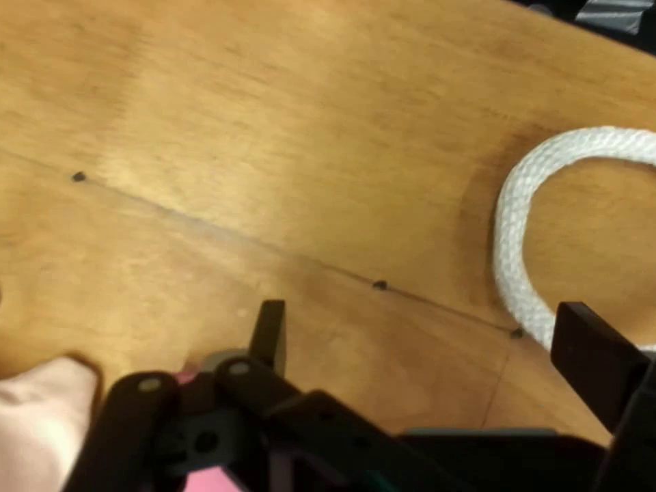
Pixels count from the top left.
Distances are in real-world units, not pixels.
Input: How much distance lies between pixel 387,28 and pixel 352,65, point to point? Tell me briefly.
Output: Straight-line distance, pixel 387,28 to pixel 352,65: 2.3 cm.
Input: Find the depth of pixel 387,28. Use a full sentence.
Output: The depth of pixel 387,28 is 22.7 cm.
Input: Calculate the distance from pixel 590,373 to pixel 154,284. Use a full sentence.
Output: The direct distance between pixel 590,373 and pixel 154,284 works out to 18.2 cm.
Input: Which object, pixel 493,24 or pixel 590,373, has more distance to the camera? Use a full sentence.
Output: Of the pair pixel 493,24 and pixel 590,373, the one farther out is pixel 493,24.
